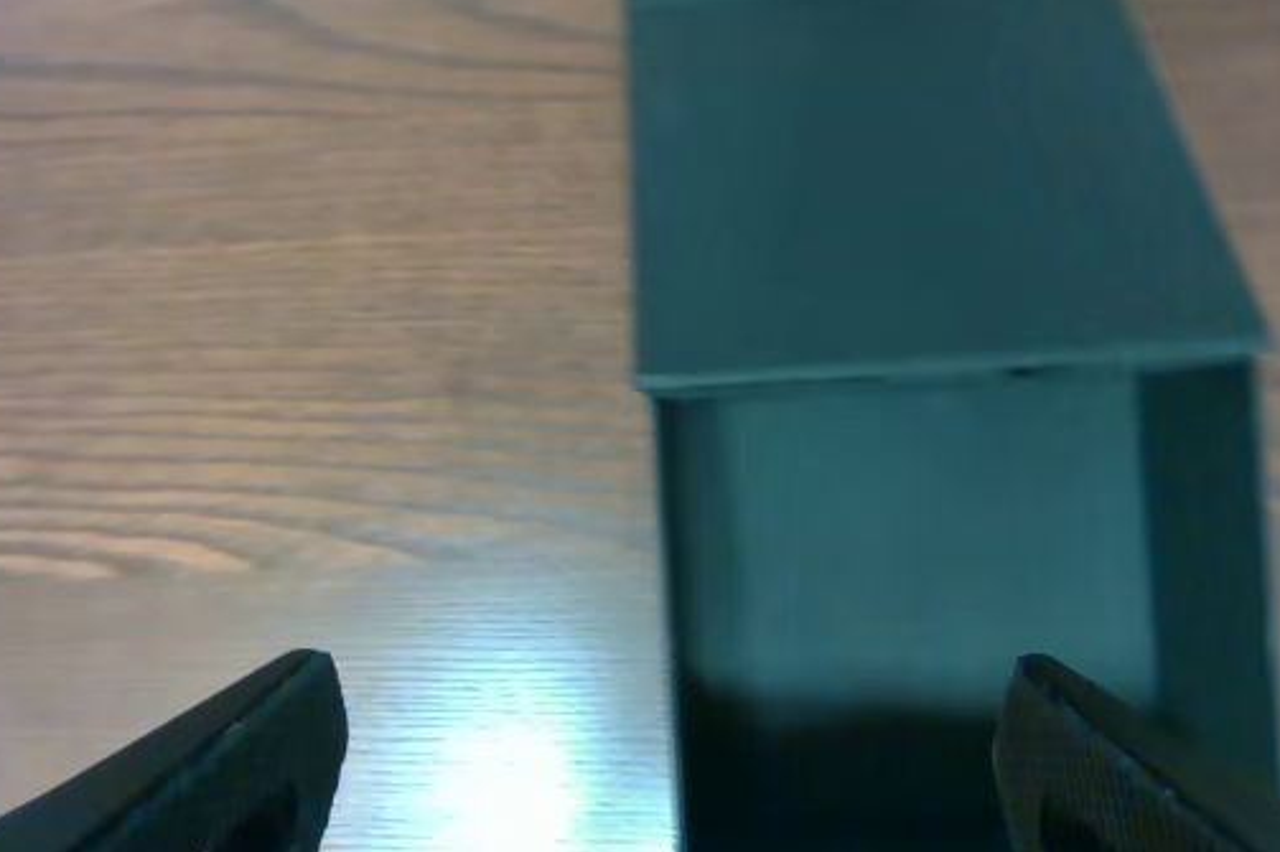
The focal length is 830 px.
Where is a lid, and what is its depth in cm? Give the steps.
Pixel: (925, 209)
Edge pixels: (637, 168), (1184, 154)
Apparent size = √((1184 - 637)² + (168 - 154)²) = 547 px
True size ≈ 19.2 cm
Depth = focal length × true size / apparent size = 830 × 19.2 / 547 = 29.1 cm
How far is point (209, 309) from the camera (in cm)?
35.7
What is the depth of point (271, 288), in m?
0.355
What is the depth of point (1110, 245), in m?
0.269
